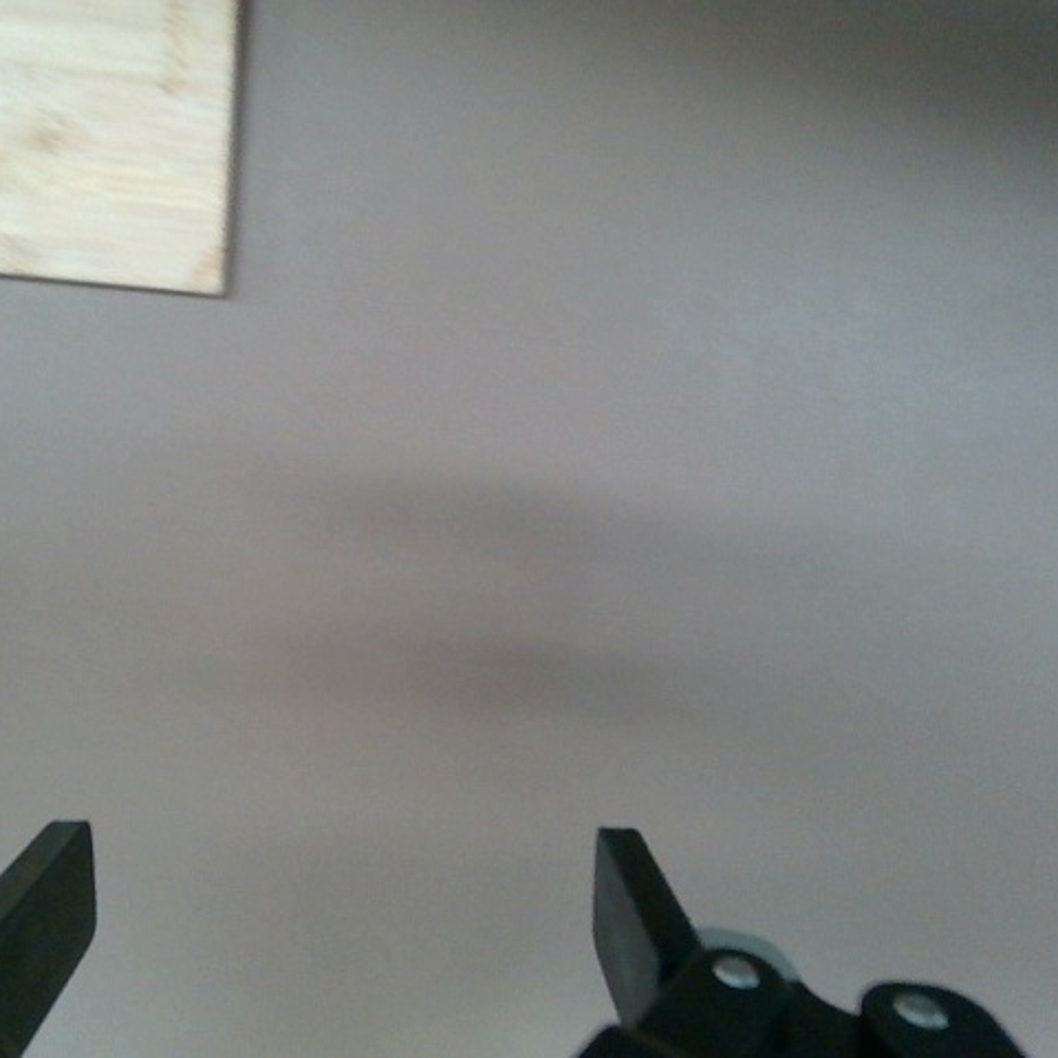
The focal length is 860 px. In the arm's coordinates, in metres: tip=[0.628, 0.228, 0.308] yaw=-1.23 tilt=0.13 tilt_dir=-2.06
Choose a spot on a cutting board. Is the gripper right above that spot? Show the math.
Cutting board: at (62, 122)
Going straight down, the gripper lands at: (334, 525)
Error right in the picture ~ -0.121 m
Error up in the picture ~ 0.200 m
Picture right, in the arm's axes = (cos(yaw), sin(yaw)) = (cos(-1.23), sin(-1.23)) = (0.334, -0.942)
Picture up, in the arm's axes = (-sin(yaw), cos(yaw)) = (0.942, 0.334)
Move = error right * picture right + error up * picture up = -0.121 * (0.334, -0.942) + 0.200 * (0.942, 0.334) = (0.148, 0.181) m
Goal = tip + move = (0.628, 0.228) + (0.148, 0.181) = (0.776, 0.409) m
Length of the move = sqrt(0.148**2 + 0.181**2) = 0.234 m
Lined up (within 0.02 m)? 0.234 >= 0.02, so no
